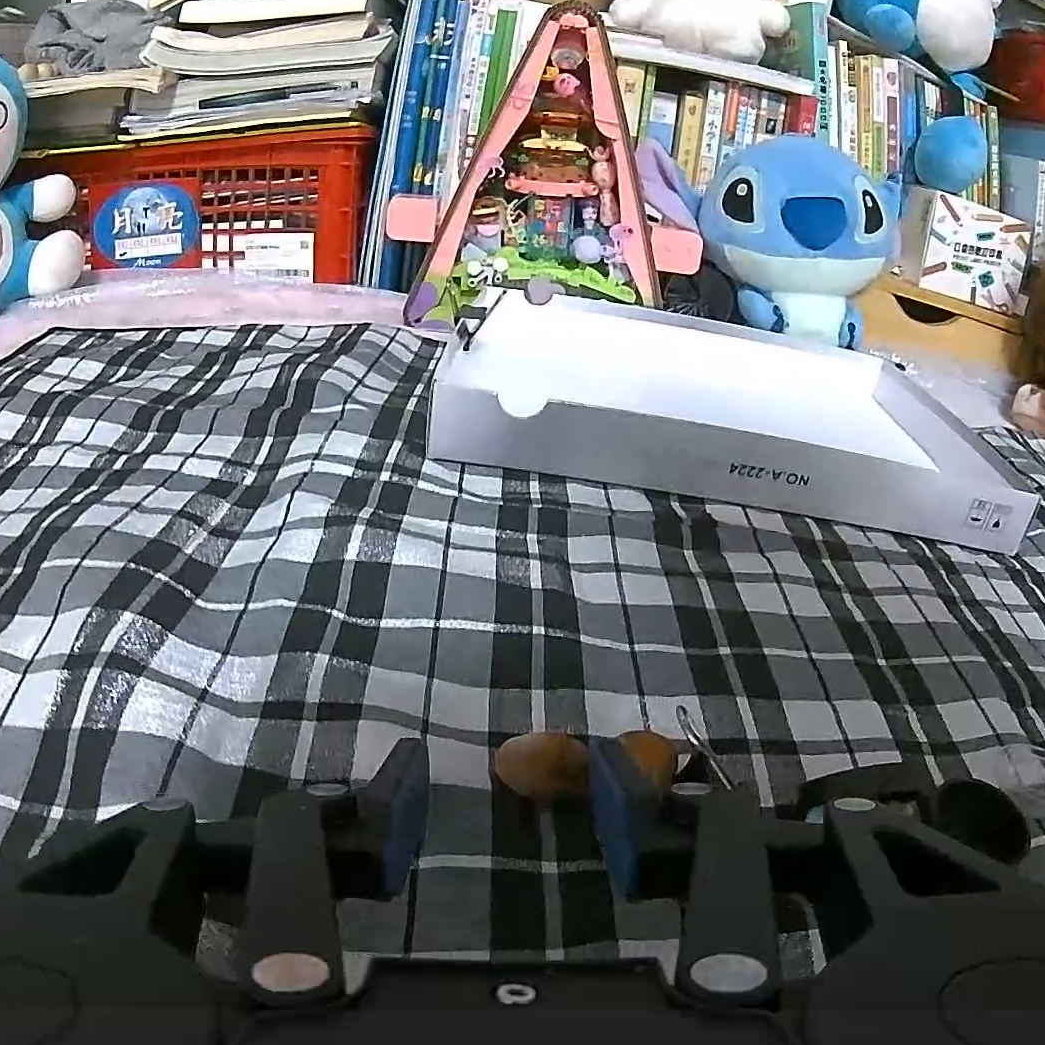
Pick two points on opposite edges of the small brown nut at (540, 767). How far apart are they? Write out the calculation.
Physical span ≈ 1.7 cm
Edge pixels: (540, 732), (540, 801)
Apparent span = 801 - 732 = 69 px
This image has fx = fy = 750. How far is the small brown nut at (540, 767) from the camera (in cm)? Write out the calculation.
Depth = focal length * physical span / apparent span = 750 * 1.7 / 69 = 18.5 cm
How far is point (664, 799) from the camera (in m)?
0.101
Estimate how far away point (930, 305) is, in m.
0.571
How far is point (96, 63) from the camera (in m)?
0.450
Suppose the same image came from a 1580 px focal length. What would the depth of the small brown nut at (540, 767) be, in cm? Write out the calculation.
Depth = focal length * physical span / apparent span = 1580 * 1.7 / 69 = 38.9 cm
